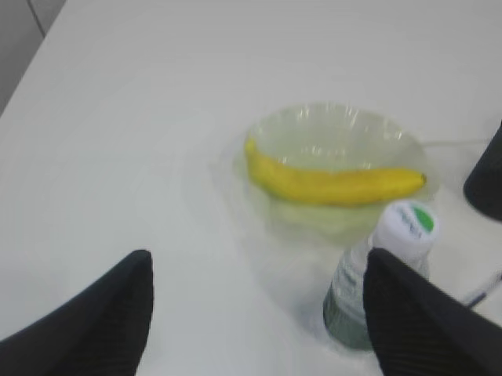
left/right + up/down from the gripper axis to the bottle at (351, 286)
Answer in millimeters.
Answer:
65 millimeters to the right, then 92 millimeters down
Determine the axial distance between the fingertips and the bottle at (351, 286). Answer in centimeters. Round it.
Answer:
12 centimeters
